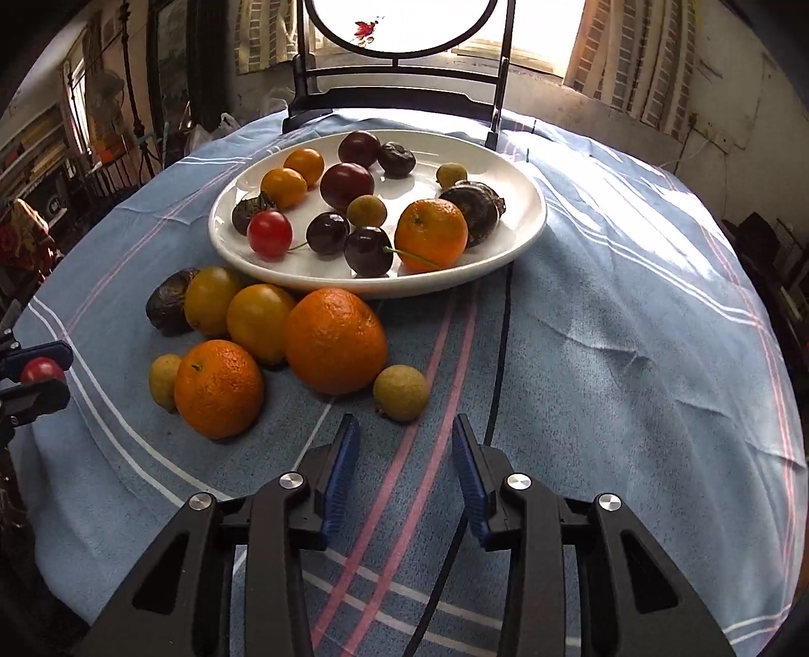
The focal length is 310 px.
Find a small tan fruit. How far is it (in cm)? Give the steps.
Location: (401, 393)
Edge pixels: (375, 380), (426, 405)
Size in the image = √((426 - 375)² + (405 - 380)²) = 57 px
True size ≈ 2.4 cm
Depth = focal length × true size / size in the image = 310 × 2.4 / 57 = 13.1 cm
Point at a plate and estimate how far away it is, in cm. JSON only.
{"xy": [526, 213], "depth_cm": 20.1}
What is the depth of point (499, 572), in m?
0.092
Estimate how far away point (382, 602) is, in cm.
8.6
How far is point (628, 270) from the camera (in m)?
0.216
